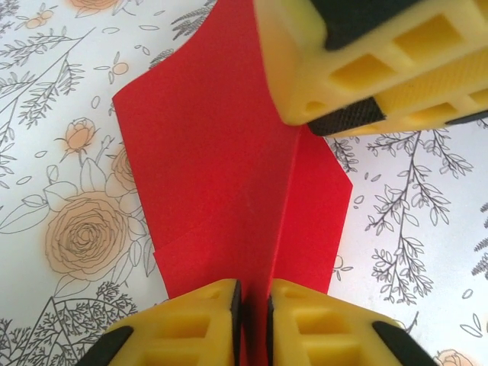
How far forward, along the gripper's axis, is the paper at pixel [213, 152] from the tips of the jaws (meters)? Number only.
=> 0.063
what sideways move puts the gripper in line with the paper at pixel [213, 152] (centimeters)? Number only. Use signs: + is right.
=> -1.7
